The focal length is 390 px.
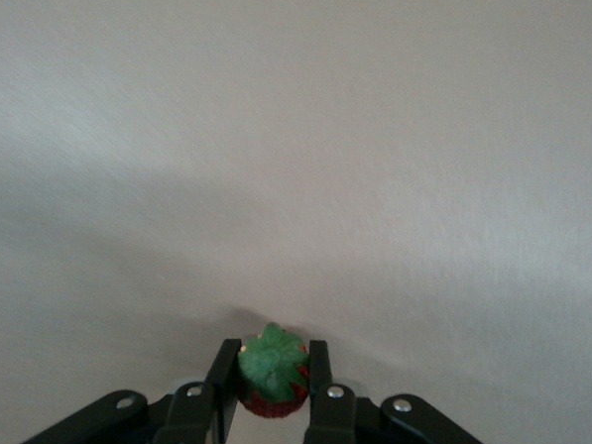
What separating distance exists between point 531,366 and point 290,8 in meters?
0.196

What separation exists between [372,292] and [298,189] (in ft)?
0.186

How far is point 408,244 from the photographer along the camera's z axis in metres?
0.172

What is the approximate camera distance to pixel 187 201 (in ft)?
0.562

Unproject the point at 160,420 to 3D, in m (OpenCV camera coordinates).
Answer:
(-0.039, 0.057, 0.108)

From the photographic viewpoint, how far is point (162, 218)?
171 mm

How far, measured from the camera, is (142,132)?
17.1cm

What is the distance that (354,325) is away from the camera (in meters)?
0.172

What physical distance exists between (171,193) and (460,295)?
0.453 feet

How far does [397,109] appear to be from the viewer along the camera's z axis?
17.3 cm

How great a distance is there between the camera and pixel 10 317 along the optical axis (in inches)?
6.70

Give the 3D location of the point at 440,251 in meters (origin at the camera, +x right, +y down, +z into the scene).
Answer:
(0.065, 0.013, 0.172)

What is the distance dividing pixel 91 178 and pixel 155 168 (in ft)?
0.094

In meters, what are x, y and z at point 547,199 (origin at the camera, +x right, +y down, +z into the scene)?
(0.115, -0.010, 0.173)

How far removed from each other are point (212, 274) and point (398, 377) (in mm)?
96

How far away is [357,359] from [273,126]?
0.111 m

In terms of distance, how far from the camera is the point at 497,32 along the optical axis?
6.82 inches

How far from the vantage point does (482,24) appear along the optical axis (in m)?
0.173
